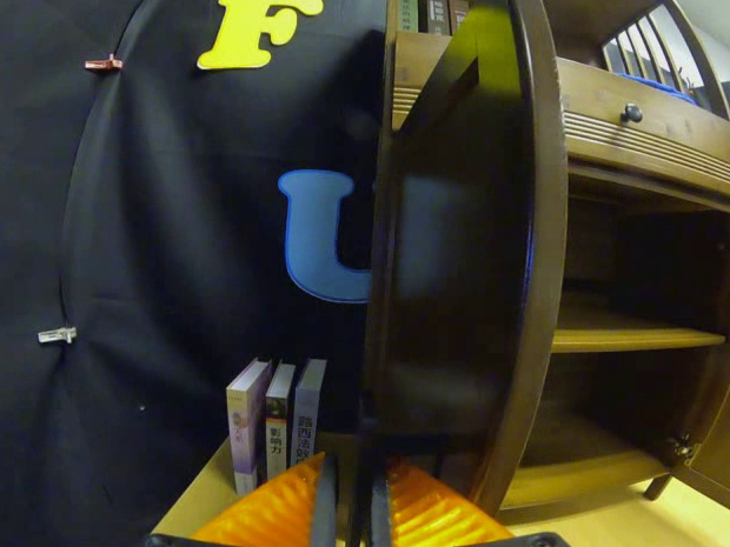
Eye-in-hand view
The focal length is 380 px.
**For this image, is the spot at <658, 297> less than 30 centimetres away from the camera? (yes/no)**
no

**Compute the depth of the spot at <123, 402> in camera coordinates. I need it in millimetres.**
757 millimetres or so.

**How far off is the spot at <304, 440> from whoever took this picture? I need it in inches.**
About 20.6 inches.

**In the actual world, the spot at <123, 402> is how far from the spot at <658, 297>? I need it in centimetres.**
My estimate is 123.5 centimetres.

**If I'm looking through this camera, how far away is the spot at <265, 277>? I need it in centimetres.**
Around 79.1 centimetres.

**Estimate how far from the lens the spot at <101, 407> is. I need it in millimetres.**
Depth: 726 millimetres.

